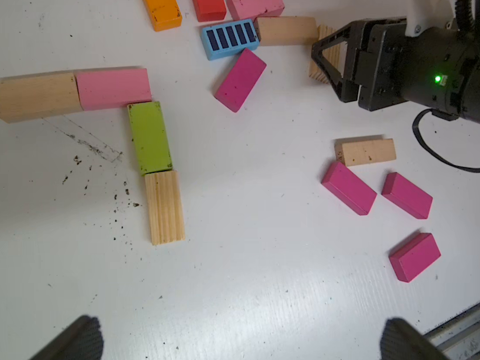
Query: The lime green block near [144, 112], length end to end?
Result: about 6 centimeters
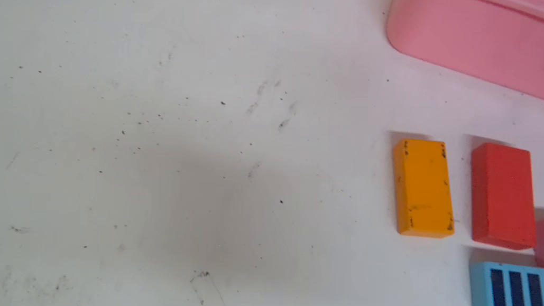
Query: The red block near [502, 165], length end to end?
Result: about 6 centimeters
